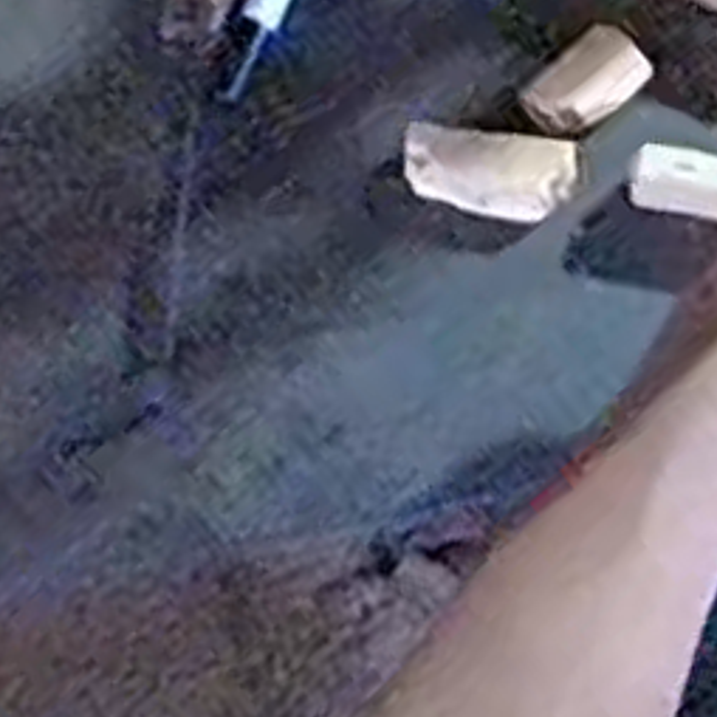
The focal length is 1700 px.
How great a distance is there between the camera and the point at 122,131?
674 millimetres

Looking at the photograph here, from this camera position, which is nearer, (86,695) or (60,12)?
(86,695)

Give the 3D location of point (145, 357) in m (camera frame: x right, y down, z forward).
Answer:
(-0.079, -0.001, 0.644)

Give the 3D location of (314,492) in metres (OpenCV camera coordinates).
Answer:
(-0.015, 0.048, 0.621)

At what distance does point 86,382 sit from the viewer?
63.9 cm

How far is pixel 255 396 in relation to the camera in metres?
0.64

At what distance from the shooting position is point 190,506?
2.025 feet

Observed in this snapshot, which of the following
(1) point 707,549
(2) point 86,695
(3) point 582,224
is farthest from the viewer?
(3) point 582,224

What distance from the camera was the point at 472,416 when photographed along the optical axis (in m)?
0.62

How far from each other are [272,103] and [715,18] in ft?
0.58

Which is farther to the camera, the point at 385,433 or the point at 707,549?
the point at 385,433

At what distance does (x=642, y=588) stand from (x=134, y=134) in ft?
0.99

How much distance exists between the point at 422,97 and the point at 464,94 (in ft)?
0.05

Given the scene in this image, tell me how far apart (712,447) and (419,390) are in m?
0.18

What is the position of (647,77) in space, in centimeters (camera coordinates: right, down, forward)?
(11.1, -10.8, 64.4)

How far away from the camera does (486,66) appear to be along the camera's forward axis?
2.165 feet

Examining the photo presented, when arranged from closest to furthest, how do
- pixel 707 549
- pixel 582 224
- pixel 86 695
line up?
pixel 707 549, pixel 86 695, pixel 582 224

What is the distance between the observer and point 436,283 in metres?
0.64

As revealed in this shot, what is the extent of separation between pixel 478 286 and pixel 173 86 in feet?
0.48

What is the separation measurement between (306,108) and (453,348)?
115 millimetres

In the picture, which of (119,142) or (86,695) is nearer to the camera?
(86,695)

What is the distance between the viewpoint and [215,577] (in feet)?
1.99

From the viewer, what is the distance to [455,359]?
2.078 ft
